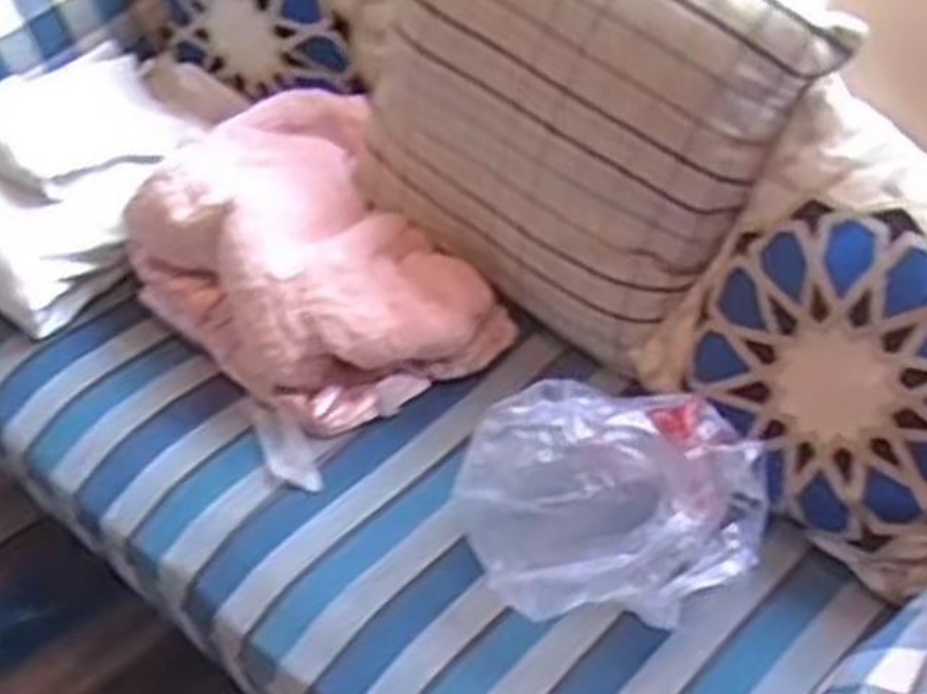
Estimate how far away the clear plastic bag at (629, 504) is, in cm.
103.7
